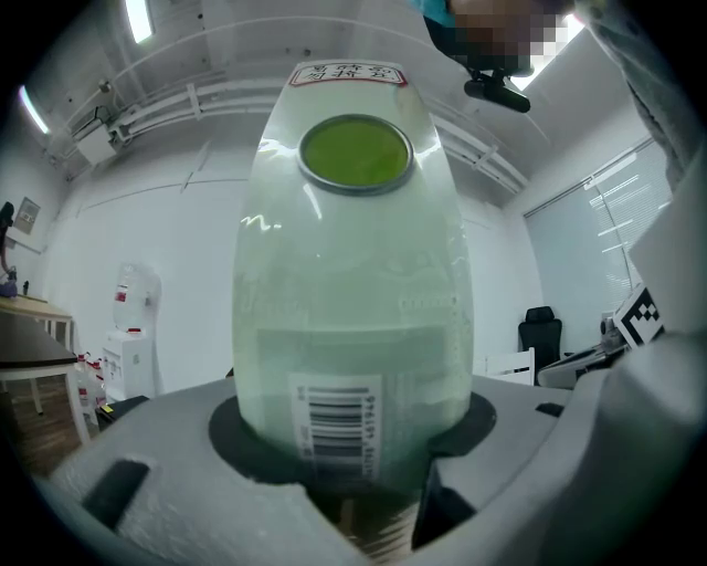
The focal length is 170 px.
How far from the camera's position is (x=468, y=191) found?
1.787m

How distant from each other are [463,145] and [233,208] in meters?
2.280

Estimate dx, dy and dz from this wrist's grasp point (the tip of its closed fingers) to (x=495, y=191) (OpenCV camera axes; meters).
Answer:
(2.317, -1.528, 1.925)

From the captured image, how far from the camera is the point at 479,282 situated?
143.7 cm

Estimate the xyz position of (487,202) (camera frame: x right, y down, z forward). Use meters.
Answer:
(1.915, -1.127, 1.863)

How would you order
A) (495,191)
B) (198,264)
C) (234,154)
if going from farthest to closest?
(495,191), (234,154), (198,264)

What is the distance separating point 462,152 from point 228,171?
232.3 centimetres

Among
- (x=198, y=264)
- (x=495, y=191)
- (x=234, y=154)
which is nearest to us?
(x=198, y=264)

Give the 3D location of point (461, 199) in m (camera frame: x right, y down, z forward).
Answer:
(1.301, -0.994, 1.685)

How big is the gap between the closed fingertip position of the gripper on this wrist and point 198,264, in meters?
1.376

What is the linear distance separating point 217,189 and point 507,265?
3188 millimetres

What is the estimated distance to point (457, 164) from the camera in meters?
1.889

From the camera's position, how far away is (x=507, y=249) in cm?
173.1

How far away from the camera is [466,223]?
1.588 m

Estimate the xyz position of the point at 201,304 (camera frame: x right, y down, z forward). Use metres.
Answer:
(-1.010, 0.152, 0.880)

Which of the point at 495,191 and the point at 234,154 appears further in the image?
the point at 495,191

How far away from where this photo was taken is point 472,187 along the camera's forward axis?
6.042 ft

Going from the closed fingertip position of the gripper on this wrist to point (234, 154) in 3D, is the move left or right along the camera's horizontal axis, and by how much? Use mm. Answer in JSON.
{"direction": "left", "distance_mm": 1151}

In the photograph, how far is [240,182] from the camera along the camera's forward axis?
3.666 ft

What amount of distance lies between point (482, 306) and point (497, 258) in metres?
0.744

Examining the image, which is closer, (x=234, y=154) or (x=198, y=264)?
(x=198, y=264)

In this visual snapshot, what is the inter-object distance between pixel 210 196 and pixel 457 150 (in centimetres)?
239.3

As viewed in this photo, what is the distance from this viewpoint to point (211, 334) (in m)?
0.861

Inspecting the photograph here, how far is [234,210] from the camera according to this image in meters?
1.060

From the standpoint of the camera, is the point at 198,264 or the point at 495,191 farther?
the point at 495,191

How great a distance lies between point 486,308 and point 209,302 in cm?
233.8
